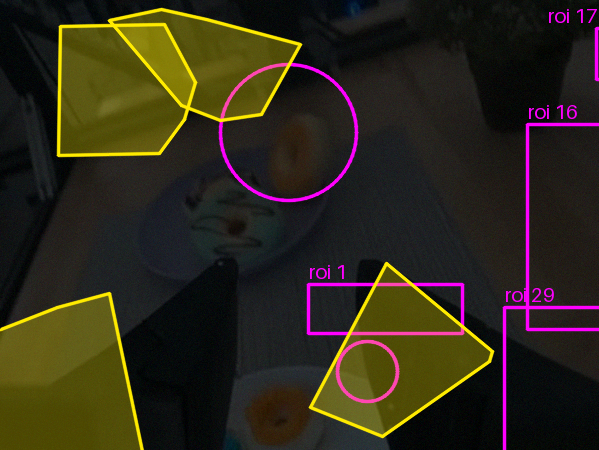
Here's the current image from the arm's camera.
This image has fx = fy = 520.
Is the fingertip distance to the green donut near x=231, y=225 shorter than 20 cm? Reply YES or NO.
NO
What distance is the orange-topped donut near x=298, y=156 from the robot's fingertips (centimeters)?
39.4
